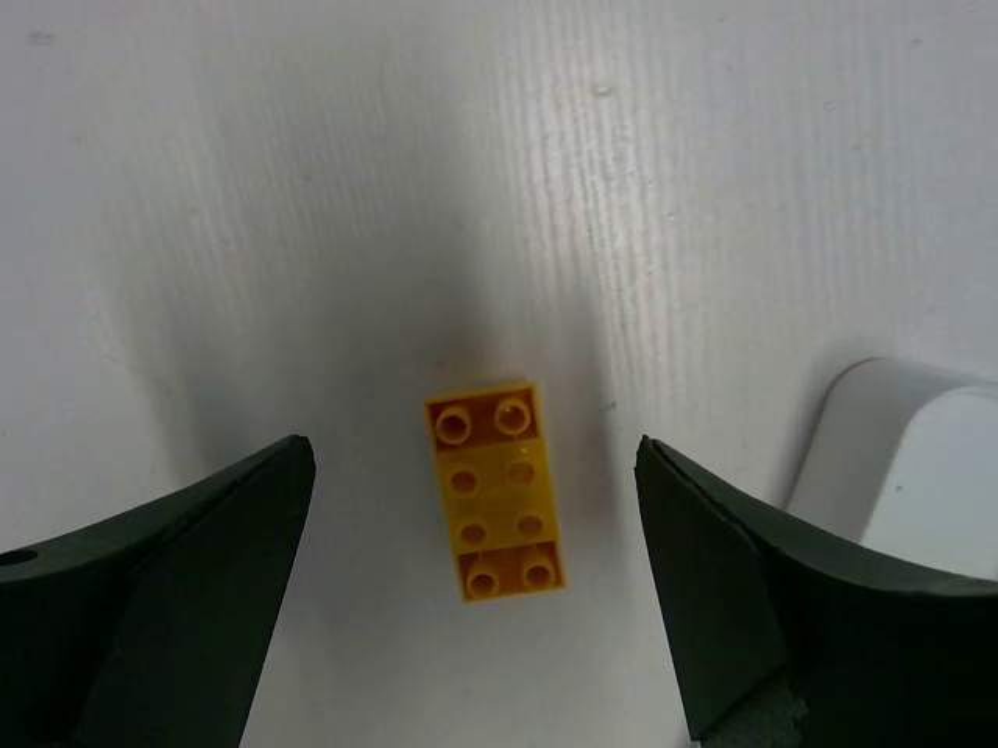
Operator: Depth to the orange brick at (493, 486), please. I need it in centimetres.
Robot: The orange brick at (493, 486) sits about 17 centimetres away.
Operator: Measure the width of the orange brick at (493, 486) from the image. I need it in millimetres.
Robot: It measures about 31 millimetres.
